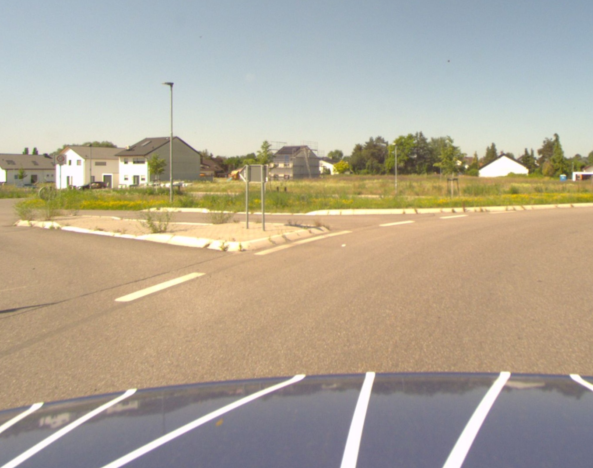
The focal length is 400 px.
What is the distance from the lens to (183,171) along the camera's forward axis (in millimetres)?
74161

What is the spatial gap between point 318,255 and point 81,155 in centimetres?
8187

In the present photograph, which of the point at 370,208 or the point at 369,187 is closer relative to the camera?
the point at 370,208

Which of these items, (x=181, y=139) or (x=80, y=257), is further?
(x=181, y=139)

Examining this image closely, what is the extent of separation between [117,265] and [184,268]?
1.45m

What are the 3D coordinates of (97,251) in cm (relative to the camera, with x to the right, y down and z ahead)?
(-440, 32, 1035)

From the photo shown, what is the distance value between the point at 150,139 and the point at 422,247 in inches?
2943

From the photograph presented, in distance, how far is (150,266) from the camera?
8399 mm

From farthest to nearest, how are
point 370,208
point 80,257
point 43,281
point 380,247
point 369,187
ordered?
1. point 369,187
2. point 370,208
3. point 80,257
4. point 380,247
5. point 43,281

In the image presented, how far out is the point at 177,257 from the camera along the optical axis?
9.34m

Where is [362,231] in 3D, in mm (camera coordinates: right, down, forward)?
(1997, -73, 11585)

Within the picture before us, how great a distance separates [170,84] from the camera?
857 inches

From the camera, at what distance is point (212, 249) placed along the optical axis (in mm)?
9261

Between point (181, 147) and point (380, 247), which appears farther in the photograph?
point (181, 147)

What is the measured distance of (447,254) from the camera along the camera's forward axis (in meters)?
8.01

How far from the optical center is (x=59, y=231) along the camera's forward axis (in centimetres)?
1418

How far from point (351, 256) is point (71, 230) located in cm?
1011

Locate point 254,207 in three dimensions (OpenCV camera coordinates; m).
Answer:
(-1.75, -1.27, 19.02)

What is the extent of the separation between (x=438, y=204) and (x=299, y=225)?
6.62 m

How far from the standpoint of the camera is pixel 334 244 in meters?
9.75

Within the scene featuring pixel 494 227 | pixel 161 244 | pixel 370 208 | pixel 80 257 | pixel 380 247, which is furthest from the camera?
pixel 370 208

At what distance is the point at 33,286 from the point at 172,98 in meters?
16.9

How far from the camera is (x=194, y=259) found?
8.81 metres
